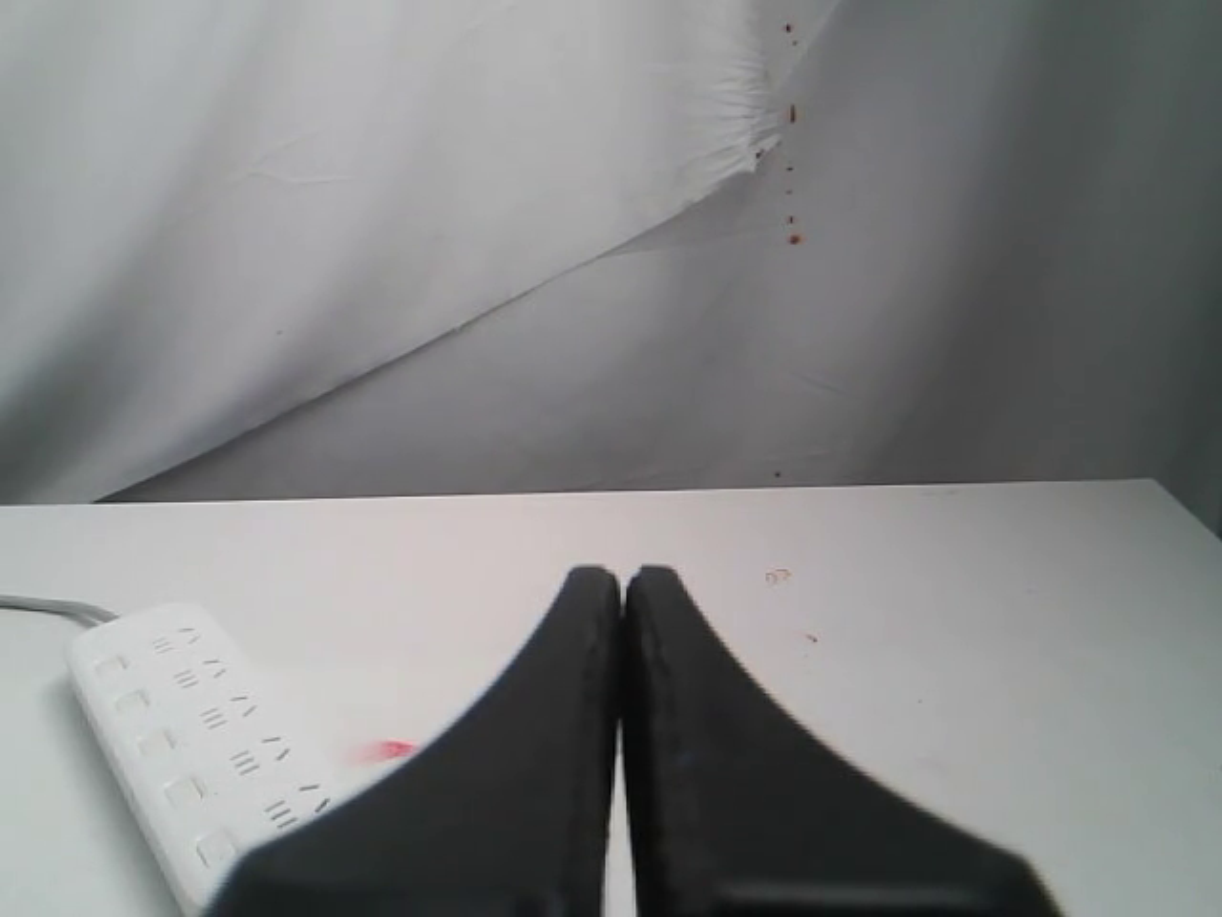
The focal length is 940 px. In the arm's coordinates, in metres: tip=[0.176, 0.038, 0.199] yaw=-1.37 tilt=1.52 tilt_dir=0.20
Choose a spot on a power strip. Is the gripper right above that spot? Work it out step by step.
Power strip: at (182, 736)
Spot straight below the gripper: below the picture
Offset right in the picture ≈ -0.205 m
Offset up in the picture ≈ 0.242 m
Picture right, in the arm's axes = (cos(yaw), sin(yaw)) = (cos(-1.37), sin(-1.37)) = (0.199, -0.980)
Picture up, in the arm's axes = (-sin(yaw), cos(yaw)) = (0.980, 0.199)
Move = offset right × picture right + offset up × picture up = -0.205 × (0.199, -0.980) + 0.242 × (0.980, 0.199) = (0.196, 0.249) m
Target = tip + move = (0.176, 0.038) + (0.196, 0.249) = (0.372, 0.287) m
Distance to move = √(0.196² + 0.249²) = 0.317 m
Lined up (within 0.02 m)? 0.317 ≥ 0.02, so no
